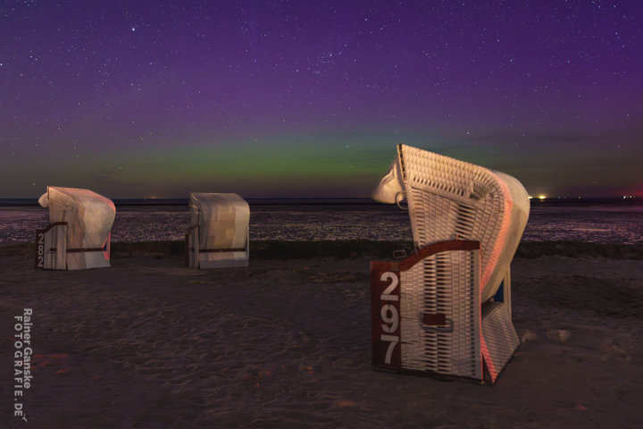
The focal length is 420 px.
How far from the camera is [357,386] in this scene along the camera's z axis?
429 centimetres

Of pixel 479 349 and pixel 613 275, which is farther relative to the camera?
pixel 613 275

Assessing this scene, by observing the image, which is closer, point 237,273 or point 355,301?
point 355,301

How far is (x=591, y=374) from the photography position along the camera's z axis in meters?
4.41

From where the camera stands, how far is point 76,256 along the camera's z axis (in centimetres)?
1255

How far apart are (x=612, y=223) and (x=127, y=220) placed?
53.7 meters

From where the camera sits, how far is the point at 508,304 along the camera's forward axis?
5.53 meters

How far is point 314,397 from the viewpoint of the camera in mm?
4051

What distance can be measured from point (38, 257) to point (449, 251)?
42.8ft

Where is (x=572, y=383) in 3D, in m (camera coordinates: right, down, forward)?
(2.54, 1.71, 4.22)

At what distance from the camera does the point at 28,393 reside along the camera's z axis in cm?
410

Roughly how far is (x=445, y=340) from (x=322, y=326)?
281 centimetres

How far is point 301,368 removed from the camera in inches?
191

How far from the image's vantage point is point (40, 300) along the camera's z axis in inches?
332

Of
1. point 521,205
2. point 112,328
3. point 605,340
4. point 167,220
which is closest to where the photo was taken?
point 521,205

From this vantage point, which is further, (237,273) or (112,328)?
(237,273)

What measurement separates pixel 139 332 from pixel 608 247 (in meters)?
15.6

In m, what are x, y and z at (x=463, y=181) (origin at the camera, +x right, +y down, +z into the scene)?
(1.40, -0.32, 4.12)

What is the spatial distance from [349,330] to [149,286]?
19.4 ft

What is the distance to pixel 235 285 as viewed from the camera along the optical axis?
10.5 metres

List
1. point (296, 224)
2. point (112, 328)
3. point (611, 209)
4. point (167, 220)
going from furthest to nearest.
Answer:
1. point (611, 209)
2. point (167, 220)
3. point (296, 224)
4. point (112, 328)

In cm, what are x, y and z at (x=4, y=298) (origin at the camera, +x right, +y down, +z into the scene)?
(-661, 174, 873)

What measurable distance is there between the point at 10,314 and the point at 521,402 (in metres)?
8.11
